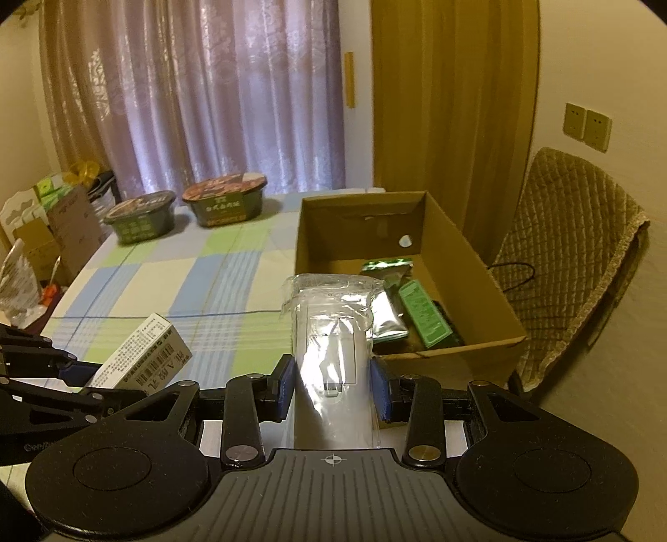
distance camera to point (345,389) (millimeters) = 128
nearer to lens (point (199,163) / point (494,356)) = point (494,356)
farther one between point (433,31) and point (95,224) = point (95,224)
point (494,356)–point (199,163) distance (millimeters) = 1711
sensor-to-point (119,443) distance (millimeters) = 50
depth of point (332,156) (millimeters) = 1570
